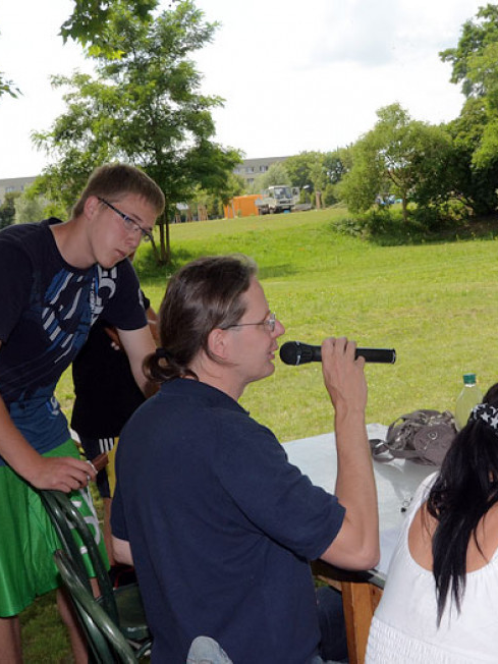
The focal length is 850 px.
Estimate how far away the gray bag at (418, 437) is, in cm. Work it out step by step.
Endpoints: (370, 439), (450, 446)
Physical span ≈ 26.9 cm
Span in pixels = √((450 − 370)² + (446 − 439)²) = 80 px
Distance from the camera = focal length × physical span ÷ span in pixels = 850 × 26.9 ÷ 80 = 285.8 cm
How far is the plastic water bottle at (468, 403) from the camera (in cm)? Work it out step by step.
Endpoints: (474, 373), (460, 429)
Physical span ≈ 19.3 cm
Span in pixels = √((474 − 460)² + (429 − 373)²) = 58 px
Distance from the camera = focal length × physical span ÷ span in pixels = 850 × 19.3 ÷ 58 = 282.8 cm
